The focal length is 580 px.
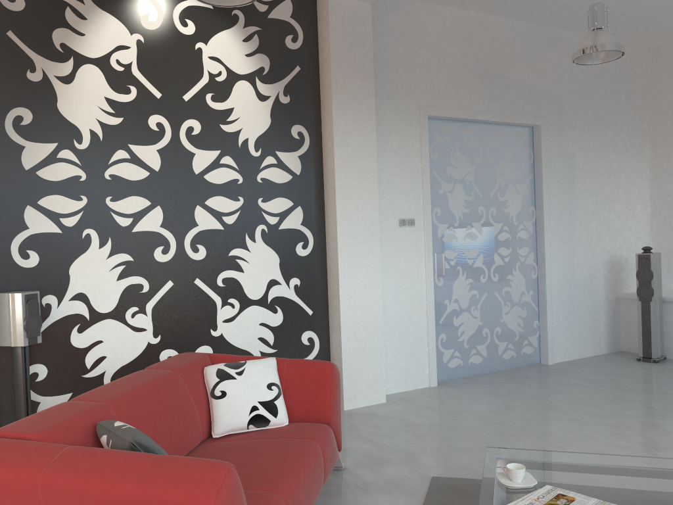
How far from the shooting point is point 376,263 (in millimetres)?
4812

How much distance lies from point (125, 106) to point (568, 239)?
4551mm

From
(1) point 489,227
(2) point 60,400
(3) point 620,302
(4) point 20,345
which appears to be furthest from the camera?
(3) point 620,302

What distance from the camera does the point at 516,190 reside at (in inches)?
235

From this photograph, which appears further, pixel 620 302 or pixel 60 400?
pixel 620 302

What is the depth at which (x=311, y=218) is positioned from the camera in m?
4.75

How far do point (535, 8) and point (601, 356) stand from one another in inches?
144

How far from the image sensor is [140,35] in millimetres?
4124

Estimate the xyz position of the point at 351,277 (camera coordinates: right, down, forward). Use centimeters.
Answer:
(12, 20, 470)

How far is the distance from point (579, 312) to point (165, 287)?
4.38 m

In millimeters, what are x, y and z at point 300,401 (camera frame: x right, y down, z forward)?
(-195, 809, 3168)

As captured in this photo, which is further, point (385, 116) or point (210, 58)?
point (385, 116)

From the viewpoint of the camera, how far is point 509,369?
5861 millimetres

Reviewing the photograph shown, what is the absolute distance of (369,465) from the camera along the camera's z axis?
3.50 m

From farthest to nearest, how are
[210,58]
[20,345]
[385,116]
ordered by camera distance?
1. [385,116]
2. [210,58]
3. [20,345]

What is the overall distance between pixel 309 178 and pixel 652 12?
392cm

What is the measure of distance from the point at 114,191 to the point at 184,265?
707 mm

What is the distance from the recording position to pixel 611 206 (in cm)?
652

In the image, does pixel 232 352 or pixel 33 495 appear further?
pixel 232 352

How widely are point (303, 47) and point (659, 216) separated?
4660 millimetres

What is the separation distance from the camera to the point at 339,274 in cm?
465

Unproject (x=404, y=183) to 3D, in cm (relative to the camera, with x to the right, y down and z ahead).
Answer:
(61, -62, 519)

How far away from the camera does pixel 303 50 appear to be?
15.5ft
